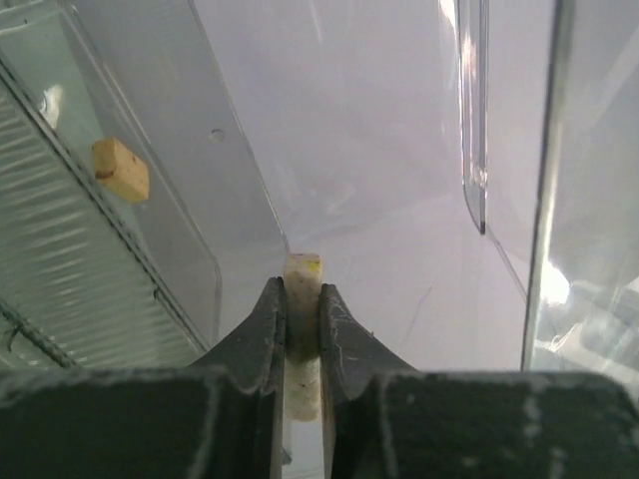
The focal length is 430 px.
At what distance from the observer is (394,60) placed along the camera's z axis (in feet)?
0.882

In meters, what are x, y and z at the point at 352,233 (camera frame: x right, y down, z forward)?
(0.027, -0.005, 0.348)

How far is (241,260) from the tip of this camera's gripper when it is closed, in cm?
20.6

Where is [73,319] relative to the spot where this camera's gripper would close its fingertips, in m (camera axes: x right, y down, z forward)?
(-0.077, 0.008, -0.010)

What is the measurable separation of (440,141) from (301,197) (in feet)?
0.360

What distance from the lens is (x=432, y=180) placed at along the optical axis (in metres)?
0.332

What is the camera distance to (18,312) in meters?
0.135

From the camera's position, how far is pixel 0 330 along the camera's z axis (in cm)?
13.9

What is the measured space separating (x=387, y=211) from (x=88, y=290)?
0.250m

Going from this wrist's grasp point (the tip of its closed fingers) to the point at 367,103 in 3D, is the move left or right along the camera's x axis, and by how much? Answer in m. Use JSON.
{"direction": "right", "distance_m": 0.036}

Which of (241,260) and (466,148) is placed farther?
(241,260)

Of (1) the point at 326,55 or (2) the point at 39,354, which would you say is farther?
(1) the point at 326,55

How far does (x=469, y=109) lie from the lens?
0.287 metres

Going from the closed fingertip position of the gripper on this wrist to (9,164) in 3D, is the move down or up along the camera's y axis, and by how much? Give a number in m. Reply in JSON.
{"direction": "up", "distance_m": 0.037}

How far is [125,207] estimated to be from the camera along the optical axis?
0.742ft

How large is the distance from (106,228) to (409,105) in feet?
0.745

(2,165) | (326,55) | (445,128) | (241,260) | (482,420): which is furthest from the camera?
(241,260)

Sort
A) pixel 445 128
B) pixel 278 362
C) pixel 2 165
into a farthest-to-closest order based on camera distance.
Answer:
pixel 445 128 → pixel 2 165 → pixel 278 362

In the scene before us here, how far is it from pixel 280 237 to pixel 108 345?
0.671 feet

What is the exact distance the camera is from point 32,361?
0.150m

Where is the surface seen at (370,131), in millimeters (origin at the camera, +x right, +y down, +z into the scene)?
(36, -75, 298)

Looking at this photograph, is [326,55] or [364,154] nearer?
[326,55]

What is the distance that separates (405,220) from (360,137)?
8.3cm

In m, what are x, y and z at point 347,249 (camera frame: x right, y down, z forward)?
(0.023, 0.008, 0.345)

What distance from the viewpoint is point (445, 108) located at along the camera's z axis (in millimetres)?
295

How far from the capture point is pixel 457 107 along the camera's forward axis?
29.7 centimetres

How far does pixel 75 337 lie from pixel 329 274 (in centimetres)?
21.4
